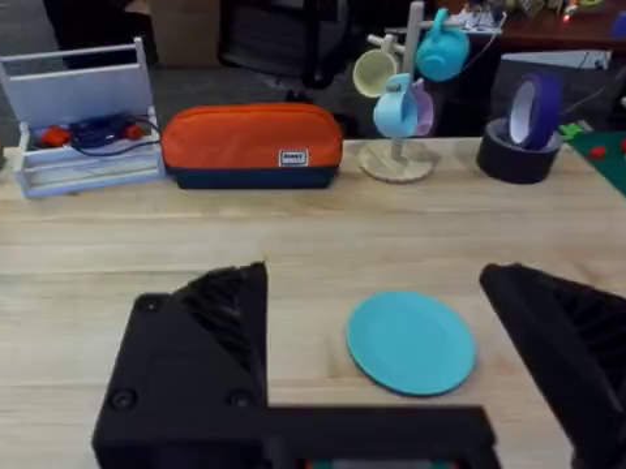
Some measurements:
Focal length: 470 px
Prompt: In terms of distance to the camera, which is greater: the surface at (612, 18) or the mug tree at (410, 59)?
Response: The surface at (612, 18).

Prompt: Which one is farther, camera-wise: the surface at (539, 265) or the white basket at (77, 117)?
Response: The white basket at (77, 117).

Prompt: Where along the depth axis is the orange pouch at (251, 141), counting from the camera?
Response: 591 mm.

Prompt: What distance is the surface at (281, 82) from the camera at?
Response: 2046 mm.

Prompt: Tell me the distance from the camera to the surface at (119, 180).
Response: 619 mm.

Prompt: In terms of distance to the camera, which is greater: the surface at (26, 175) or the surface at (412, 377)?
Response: The surface at (26, 175).

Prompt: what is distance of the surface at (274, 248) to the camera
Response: 543 mm.

